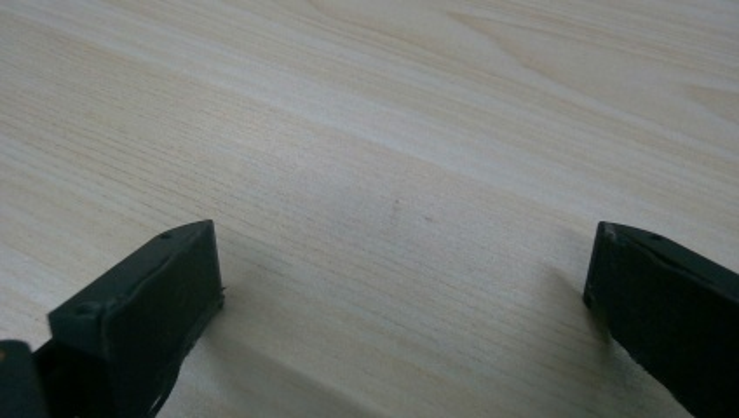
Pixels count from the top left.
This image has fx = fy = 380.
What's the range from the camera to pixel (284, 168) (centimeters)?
That's 11.7 cm.
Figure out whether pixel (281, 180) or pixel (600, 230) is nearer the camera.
Should be pixel (600, 230).
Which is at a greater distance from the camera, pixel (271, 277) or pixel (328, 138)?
Pixel (328, 138) is deeper.
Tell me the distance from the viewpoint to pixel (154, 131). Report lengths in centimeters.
The depth is 12.3 cm.
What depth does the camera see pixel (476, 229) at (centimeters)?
Close to 10.8 cm.
